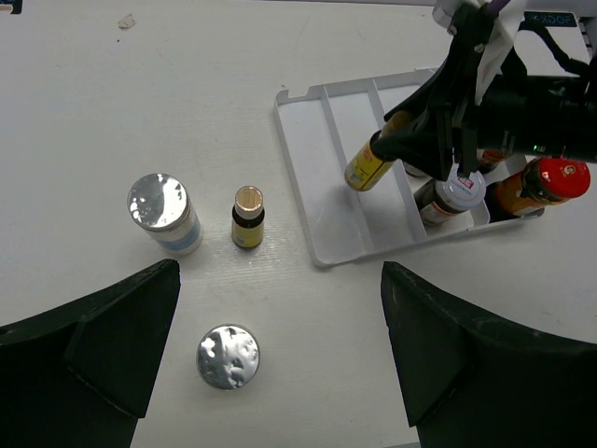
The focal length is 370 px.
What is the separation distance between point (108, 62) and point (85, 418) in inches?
23.54

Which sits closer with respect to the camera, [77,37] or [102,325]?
[102,325]

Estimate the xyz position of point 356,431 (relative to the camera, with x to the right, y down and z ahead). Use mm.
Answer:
(84, 262, 467)

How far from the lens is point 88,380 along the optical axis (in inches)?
3.37

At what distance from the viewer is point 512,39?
20.9cm

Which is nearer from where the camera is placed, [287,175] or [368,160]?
[368,160]

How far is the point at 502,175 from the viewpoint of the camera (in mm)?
588

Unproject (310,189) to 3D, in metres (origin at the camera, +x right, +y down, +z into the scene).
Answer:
(0.027, -0.056, 0.538)

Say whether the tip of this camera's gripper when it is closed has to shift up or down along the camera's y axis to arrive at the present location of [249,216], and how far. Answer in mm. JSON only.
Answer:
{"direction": "up", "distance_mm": 29}

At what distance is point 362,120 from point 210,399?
0.455 meters

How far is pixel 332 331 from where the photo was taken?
0.494 metres

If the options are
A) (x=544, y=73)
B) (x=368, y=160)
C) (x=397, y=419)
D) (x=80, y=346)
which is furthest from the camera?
(x=544, y=73)

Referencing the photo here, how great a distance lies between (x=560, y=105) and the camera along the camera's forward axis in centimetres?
24.1

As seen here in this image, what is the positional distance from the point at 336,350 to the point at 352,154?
0.287 m

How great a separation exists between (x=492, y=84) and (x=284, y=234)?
0.322 m

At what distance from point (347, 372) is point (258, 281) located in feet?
0.553

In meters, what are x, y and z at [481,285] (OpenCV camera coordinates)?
(0.281, 0.085, 0.538)

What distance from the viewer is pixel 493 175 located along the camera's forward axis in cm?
58.5

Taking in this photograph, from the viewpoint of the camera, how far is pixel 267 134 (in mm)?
555

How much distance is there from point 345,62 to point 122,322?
23.71 inches

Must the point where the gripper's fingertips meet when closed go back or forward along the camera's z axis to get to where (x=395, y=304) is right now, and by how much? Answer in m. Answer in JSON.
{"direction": "back", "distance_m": 0.022}

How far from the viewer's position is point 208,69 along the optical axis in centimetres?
56.9

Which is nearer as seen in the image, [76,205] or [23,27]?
[76,205]

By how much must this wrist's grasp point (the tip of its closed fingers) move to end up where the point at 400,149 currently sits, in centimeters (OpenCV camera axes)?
(10.7, -8.9, 19.1)

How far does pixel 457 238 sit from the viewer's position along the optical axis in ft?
1.813

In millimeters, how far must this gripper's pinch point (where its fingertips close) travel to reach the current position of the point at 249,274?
357

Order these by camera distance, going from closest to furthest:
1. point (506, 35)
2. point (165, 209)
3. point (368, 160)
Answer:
1. point (506, 35)
2. point (165, 209)
3. point (368, 160)
